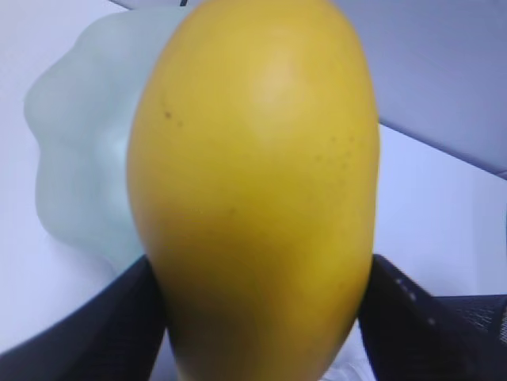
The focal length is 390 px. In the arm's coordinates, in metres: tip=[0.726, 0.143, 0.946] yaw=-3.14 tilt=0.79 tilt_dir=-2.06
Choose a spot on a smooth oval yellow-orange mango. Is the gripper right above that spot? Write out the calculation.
Smooth oval yellow-orange mango: pixel (254, 148)
Where the gripper would land: (261, 278)
Error right in the picture ≈ -0.027 m
Error up in the picture ≈ 0.020 m
Picture right, in the arm's axes = (cos(yaw), sin(yaw)) = (cos(-3.14), sin(-3.14)) = (-1.000, -0.002)
Picture up, in the arm's axes = (-sin(yaw), cos(yaw)) = (0.002, -1.000)
Move = error right × picture right + error up × picture up = -0.027 × (-1.000, -0.002) + 0.020 × (0.002, -1.000) = (0.027, -0.020) m
Goal = tip + move = (0.726, 0.143) + (0.027, -0.020) = (0.753, 0.123) m
Distance to move = √(0.027² + (-0.020)²) = 0.034 m
Lined up (within 0.02 m)? 0.034 ≥ 0.02, so no
